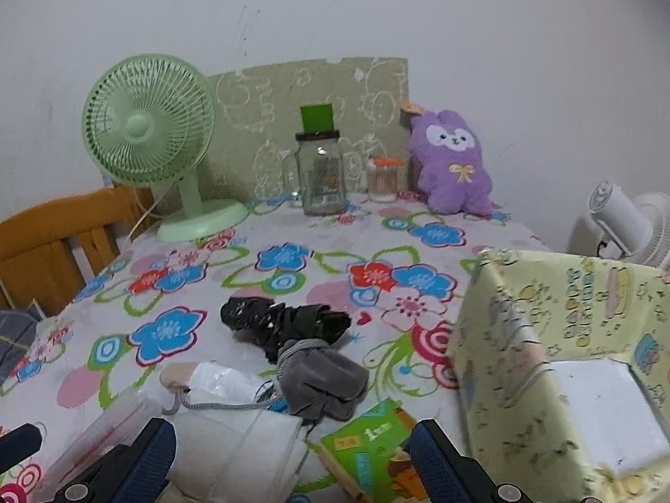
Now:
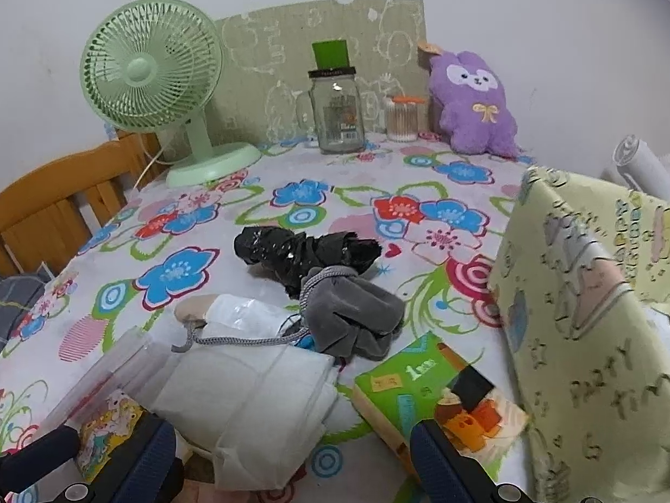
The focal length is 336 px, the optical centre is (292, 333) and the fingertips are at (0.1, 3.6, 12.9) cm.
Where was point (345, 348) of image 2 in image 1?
[314, 412]
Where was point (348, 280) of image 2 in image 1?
[319, 352]
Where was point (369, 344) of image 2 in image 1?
[335, 408]
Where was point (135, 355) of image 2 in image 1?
[134, 413]
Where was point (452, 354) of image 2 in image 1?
[407, 418]
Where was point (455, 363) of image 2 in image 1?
[408, 426]
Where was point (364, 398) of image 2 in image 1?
[328, 455]
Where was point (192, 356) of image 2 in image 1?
[181, 419]
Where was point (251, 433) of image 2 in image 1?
[236, 484]
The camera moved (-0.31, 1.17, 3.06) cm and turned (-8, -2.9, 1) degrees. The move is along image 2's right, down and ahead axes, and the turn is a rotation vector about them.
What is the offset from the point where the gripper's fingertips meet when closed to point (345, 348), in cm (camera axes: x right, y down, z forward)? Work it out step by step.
Match in image 1: (314, 412)
Lens distortion: too large to triangulate
Estimated depth ~ 17.1 cm
Right of the camera = (x - centre x) * depth / focal length = (345 - 292) * 17.1 / 336 = 2.7 cm
Down from the camera = (y - centre y) * depth / focal length = (348 - 333) * 17.1 / 336 = 0.8 cm
From the fingertips = (right, down, depth) - fingertips = (2.7, 0.8, 17.1) - (0.1, 3.6, 12.9) = (2.6, -2.8, 4.2) cm
Between the fingers? no
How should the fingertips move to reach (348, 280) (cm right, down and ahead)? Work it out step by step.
Match in image 1: (319, 352)
Lens distortion: too large to triangulate
Estimated depth ~ 18.2 cm
Right of the camera = (x - centre x) * depth / focal length = (348 - 292) * 18.2 / 336 = 3.0 cm
Down from the camera = (y - centre y) * depth / focal length = (280 - 333) * 18.2 / 336 = -2.9 cm
From the fingertips = (right, down, depth) - fingertips = (3.0, -2.9, 18.2) - (0.1, 3.6, 12.9) = (2.9, -6.5, 5.3) cm
Between the fingers? no
